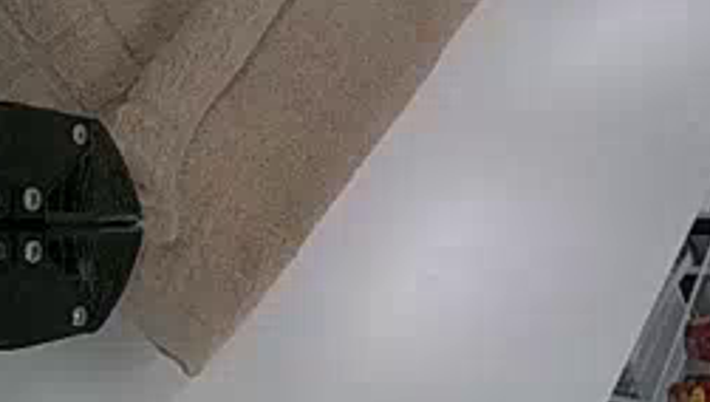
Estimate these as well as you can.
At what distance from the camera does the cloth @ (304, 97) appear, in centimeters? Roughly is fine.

About 32 cm

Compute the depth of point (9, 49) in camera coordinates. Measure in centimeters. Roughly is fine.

About 25 cm

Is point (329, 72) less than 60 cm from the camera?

Yes

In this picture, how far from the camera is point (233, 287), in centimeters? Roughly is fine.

About 28 cm

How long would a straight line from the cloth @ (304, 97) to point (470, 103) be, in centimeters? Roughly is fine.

About 13 cm

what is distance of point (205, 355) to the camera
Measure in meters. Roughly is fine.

About 0.27 m

